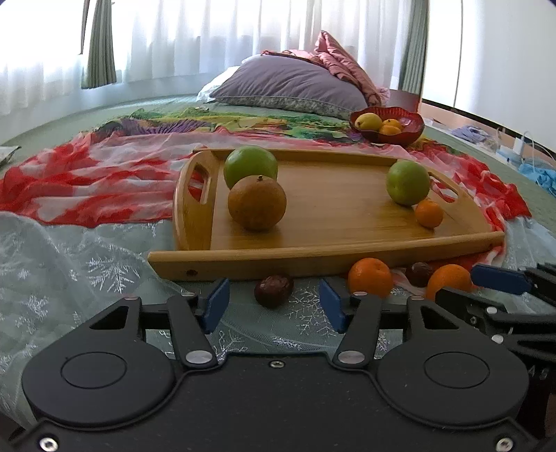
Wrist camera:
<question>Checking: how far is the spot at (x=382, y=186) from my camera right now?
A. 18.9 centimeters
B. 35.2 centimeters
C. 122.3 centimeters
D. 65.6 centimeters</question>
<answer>B</answer>
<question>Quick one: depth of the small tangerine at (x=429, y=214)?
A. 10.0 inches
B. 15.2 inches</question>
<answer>A</answer>
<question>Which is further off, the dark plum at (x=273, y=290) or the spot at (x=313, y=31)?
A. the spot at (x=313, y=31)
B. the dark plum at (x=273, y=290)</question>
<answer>A</answer>
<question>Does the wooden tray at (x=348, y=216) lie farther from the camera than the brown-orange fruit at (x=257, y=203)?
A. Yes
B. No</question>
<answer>A</answer>
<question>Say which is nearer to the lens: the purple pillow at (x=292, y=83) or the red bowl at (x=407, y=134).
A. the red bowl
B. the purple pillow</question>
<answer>A</answer>
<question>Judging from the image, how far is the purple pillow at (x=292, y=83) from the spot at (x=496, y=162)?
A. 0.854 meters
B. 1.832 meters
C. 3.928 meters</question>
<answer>A</answer>
